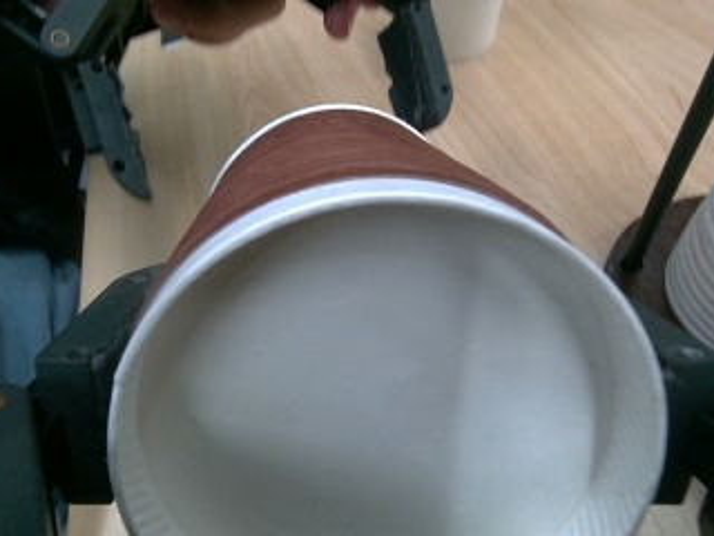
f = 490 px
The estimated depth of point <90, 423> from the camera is 6.6 cm.
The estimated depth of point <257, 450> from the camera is 6.8 cm.
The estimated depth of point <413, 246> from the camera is 6.1 cm.
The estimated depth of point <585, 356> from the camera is 6.8 cm.
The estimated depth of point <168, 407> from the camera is 6.5 cm.
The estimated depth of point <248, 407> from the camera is 6.6 cm.
